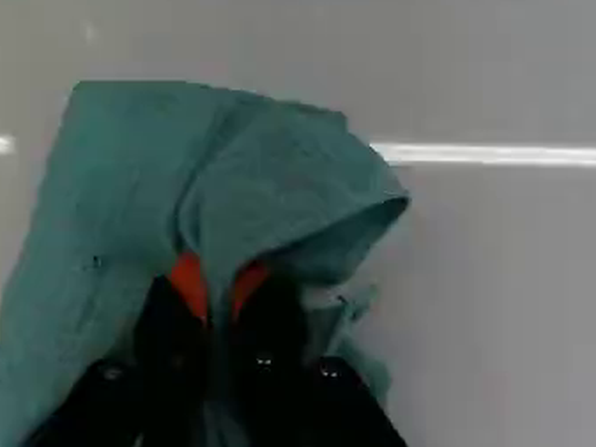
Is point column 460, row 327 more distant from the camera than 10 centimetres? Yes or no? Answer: yes
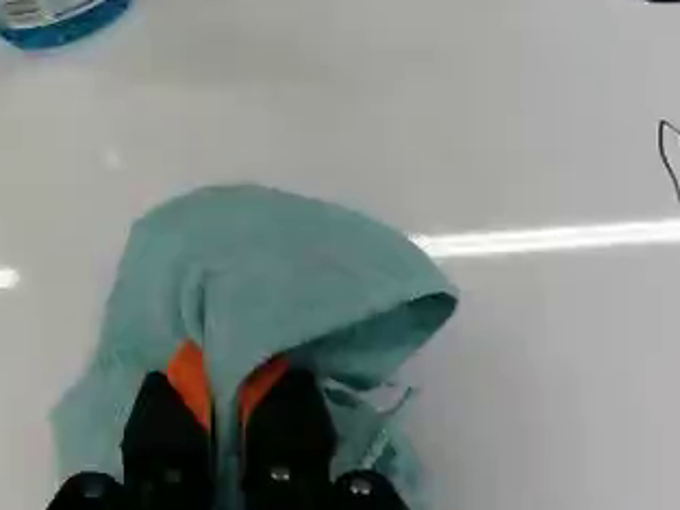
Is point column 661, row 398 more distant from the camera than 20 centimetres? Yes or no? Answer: yes
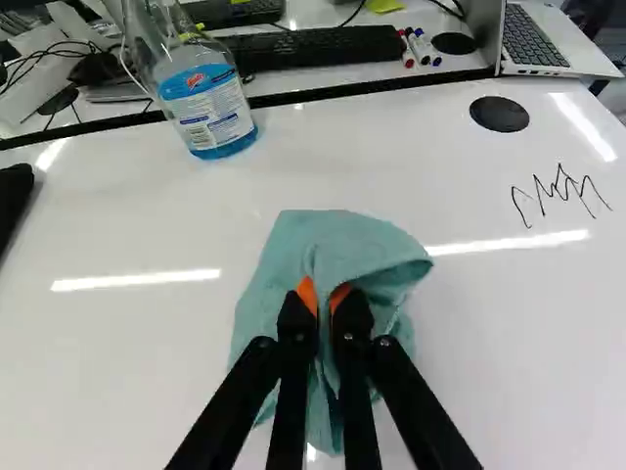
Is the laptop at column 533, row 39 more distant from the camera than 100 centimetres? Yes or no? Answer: no
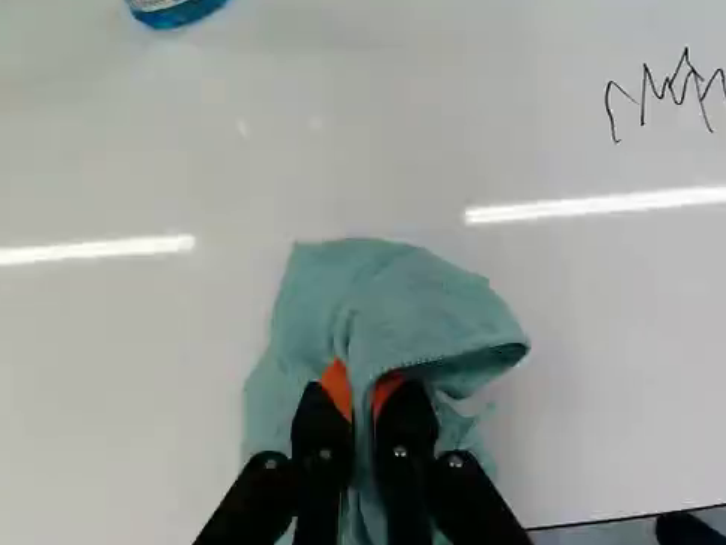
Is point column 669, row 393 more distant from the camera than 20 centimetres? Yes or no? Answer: yes
